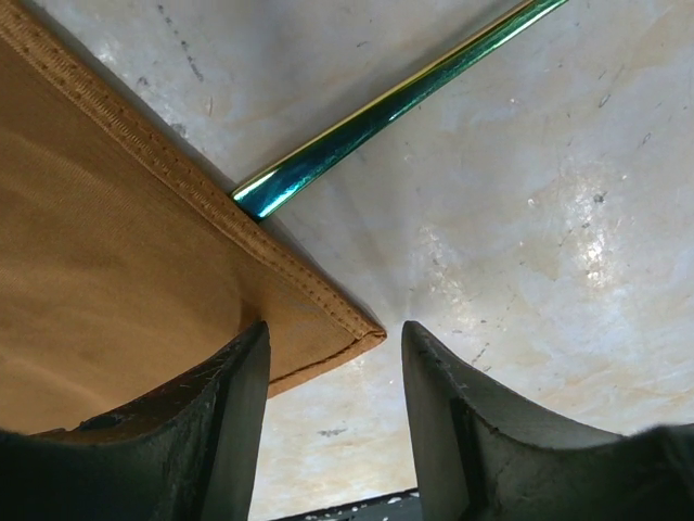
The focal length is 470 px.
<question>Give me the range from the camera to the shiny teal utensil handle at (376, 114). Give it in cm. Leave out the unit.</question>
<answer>10.5</answer>
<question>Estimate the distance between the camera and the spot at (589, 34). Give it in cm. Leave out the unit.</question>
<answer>9.7</answer>
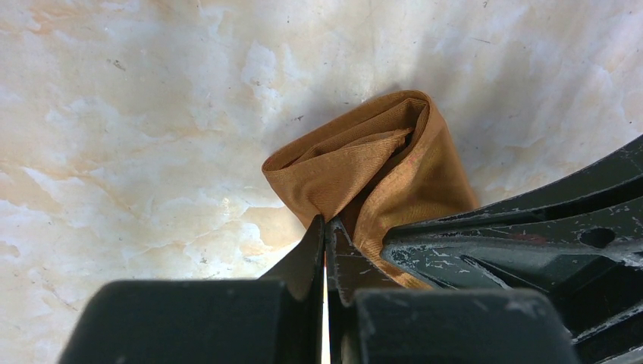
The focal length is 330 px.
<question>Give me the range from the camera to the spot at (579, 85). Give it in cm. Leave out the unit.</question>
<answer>18.4</answer>
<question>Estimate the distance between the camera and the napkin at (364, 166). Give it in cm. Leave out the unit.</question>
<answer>13.8</answer>
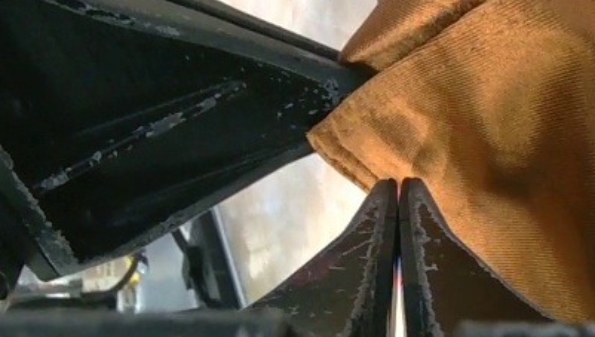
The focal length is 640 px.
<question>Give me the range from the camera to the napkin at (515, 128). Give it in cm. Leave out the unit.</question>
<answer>12.7</answer>
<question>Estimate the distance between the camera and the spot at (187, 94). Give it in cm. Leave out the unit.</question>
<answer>15.0</answer>
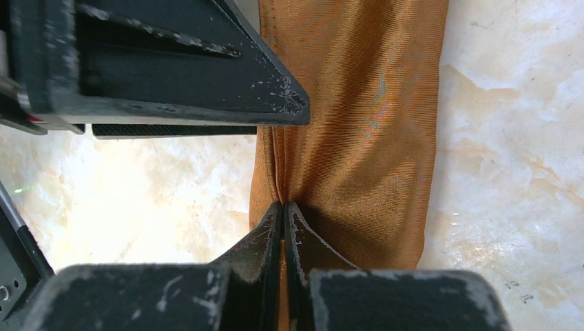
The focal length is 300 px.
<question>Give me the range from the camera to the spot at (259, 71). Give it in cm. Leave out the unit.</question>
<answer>10.8</answer>
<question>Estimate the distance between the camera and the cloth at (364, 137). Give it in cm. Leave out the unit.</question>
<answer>13.4</answer>
